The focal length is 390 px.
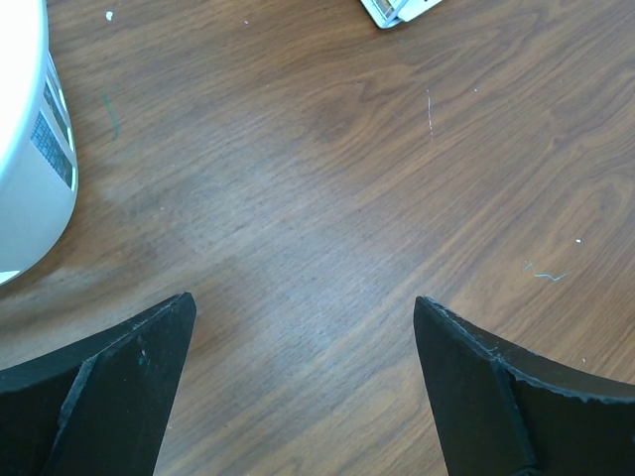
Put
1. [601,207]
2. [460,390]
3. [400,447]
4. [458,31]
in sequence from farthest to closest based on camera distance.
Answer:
[601,207] → [458,31] → [400,447] → [460,390]

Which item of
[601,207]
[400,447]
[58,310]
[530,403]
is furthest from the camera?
[601,207]

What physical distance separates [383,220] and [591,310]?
23.5cm

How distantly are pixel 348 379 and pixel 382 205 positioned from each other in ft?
0.43

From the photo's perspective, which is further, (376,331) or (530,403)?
(376,331)

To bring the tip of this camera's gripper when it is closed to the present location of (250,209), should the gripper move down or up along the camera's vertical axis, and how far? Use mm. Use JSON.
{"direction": "up", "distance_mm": 46}

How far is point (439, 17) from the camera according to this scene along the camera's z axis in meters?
0.34

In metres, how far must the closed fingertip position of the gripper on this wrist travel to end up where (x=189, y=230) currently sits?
0.13

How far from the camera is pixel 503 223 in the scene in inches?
13.30

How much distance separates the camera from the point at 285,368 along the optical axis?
0.26m

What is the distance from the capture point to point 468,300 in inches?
12.45

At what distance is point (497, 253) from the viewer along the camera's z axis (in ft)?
1.09

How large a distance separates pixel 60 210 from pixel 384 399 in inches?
9.31

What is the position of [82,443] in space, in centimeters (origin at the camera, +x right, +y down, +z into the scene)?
(-5.0, 4.2, 7.9)

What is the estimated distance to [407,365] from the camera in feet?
0.95

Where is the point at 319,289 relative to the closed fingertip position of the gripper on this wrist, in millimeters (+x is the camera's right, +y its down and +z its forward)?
(5, 9, 125)

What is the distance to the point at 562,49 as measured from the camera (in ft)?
1.28

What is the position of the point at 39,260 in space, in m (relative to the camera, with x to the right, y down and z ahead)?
(-0.149, 0.010, 0.200)

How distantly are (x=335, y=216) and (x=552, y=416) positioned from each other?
0.751 feet

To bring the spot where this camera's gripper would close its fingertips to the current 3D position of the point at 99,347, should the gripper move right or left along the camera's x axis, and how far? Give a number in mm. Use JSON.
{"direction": "left", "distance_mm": 45}

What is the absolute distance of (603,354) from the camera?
36.4 centimetres

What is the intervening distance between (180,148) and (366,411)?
0.22 meters

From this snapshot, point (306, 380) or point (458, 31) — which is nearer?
point (306, 380)

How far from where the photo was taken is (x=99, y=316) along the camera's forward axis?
0.23m

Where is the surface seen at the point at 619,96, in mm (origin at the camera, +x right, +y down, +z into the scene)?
(319, -156, 413)

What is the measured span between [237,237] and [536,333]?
27.1 cm

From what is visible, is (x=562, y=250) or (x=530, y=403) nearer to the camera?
(x=530, y=403)
